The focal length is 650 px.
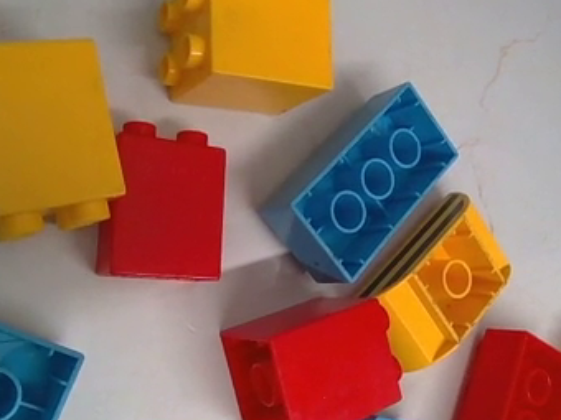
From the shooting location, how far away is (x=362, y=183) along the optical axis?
20.2 cm

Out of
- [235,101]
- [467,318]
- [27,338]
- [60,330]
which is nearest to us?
[27,338]

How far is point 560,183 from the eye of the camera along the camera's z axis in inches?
11.21

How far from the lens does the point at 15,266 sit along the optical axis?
0.169 metres

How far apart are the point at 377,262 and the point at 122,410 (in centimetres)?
9.9

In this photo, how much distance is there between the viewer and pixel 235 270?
0.661 ft

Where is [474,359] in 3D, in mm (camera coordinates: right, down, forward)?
(74, 58, 248)

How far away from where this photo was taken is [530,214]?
10.74 inches

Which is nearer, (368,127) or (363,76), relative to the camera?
(368,127)

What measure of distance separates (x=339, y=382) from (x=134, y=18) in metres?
0.122

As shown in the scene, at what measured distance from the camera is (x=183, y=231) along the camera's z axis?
0.178 metres

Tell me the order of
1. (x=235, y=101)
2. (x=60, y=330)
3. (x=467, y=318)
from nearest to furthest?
(x=60, y=330)
(x=235, y=101)
(x=467, y=318)

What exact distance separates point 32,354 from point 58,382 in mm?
11

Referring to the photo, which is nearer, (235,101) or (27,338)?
(27,338)

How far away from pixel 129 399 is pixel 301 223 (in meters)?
0.070

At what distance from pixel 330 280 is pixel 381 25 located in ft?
0.334

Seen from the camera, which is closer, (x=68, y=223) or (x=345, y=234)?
(x=68, y=223)

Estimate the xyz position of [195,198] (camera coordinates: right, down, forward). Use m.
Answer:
(-0.024, -0.003, 0.181)

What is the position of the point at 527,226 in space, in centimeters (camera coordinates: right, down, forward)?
(10.3, 0.7, 27.1)

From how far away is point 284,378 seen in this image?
17.1cm

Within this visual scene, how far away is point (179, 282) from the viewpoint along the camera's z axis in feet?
0.629

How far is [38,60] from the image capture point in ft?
0.485

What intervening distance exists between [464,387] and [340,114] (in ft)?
0.371
